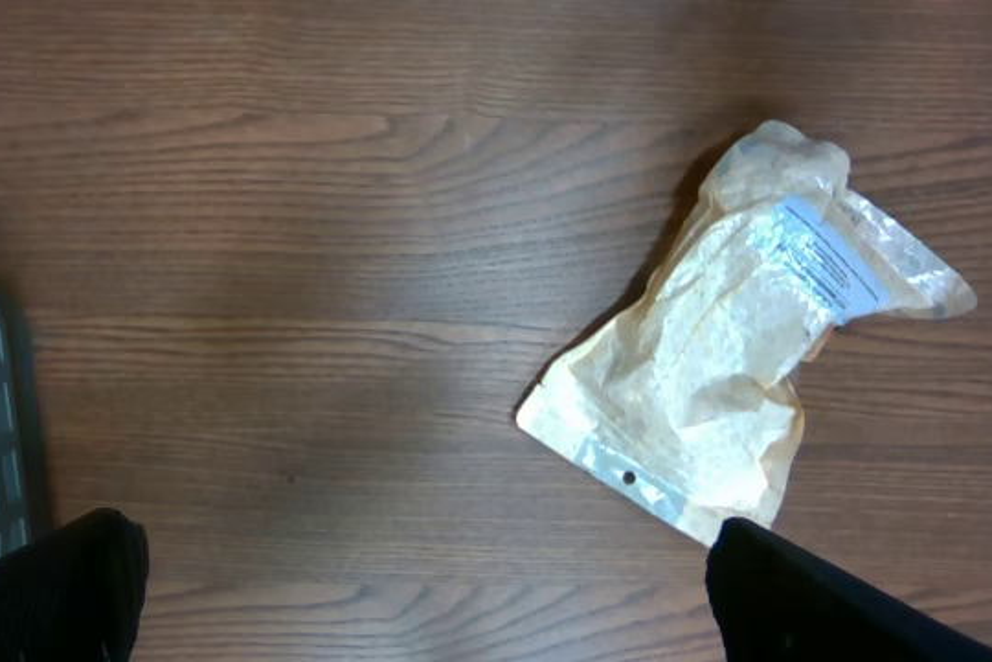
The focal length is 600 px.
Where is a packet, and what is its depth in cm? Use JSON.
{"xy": [662, 405], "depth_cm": 33.1}
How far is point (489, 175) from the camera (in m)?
0.360
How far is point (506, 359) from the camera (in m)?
0.364
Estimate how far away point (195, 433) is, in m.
0.360
